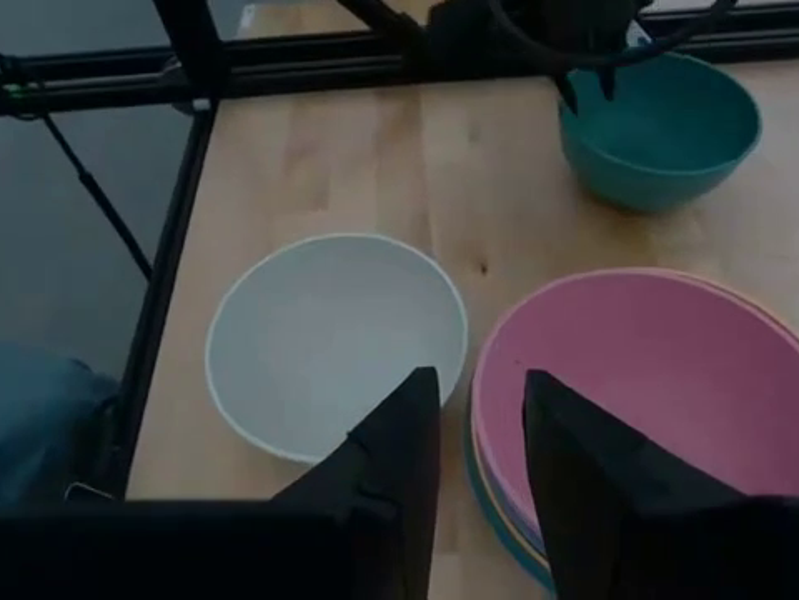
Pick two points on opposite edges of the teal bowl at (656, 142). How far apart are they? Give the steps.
Actual size ≈ 15.2 cm
Edge pixels: (565, 151), (757, 113)
Size in pixels = √((757 - 565)² + (151 - 113)²) = 196 px
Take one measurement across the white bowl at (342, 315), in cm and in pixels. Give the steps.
Actual size ≈ 15.1 cm
Edge pixels: (211, 395), (451, 285)
Size in pixels = √((451 - 211)² + (395 - 285)²) = 264 px
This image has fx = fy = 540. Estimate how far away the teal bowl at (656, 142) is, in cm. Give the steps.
Distance = focal length · actual size / size in pixels = 540 · 15.2 / 196 = 41.9 cm
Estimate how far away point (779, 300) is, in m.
0.395
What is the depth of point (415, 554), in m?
0.072
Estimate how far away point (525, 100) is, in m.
0.535
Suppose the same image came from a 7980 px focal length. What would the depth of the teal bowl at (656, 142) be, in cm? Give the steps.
Distance = focal length · actual size / size in pixels = 7980 · 15.2 / 196 = 618.9 cm
